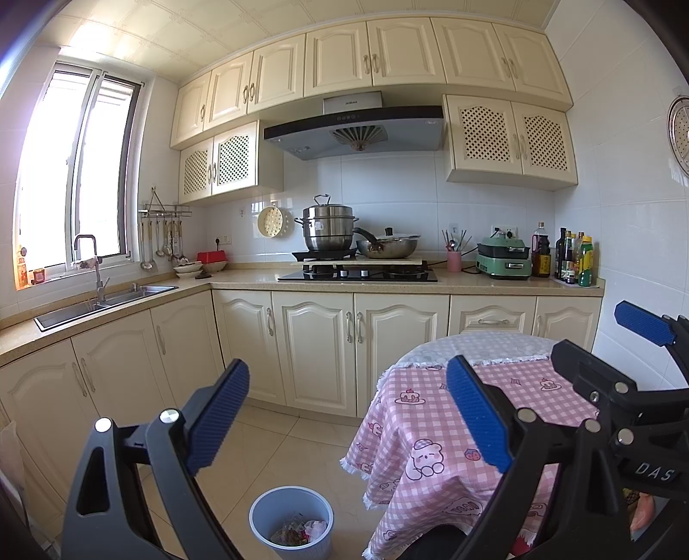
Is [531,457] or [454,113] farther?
[454,113]

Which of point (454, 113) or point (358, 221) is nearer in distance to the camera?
point (454, 113)

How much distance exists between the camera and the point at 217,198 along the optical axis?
5.474ft

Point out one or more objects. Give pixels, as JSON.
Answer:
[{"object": "bin", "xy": [291, 521]}]

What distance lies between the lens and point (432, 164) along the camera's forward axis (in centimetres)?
144.6

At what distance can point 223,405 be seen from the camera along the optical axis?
9.0 centimetres

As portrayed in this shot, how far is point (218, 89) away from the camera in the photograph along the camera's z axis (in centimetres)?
126.2

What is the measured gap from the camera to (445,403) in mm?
416

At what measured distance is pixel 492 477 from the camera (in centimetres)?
23.5

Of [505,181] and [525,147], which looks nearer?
[525,147]

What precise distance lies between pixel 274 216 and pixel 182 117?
3.673ft

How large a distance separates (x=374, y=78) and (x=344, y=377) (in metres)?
1.513

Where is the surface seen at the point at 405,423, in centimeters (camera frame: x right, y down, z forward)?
(9.3, 21.6, 37.7)

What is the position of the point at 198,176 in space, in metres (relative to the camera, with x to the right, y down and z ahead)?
(-1.053, -0.793, 1.548)

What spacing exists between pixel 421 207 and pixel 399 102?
2.130ft

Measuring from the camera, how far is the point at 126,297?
1056mm

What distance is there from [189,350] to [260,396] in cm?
50.6

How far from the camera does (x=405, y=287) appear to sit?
1.067 m
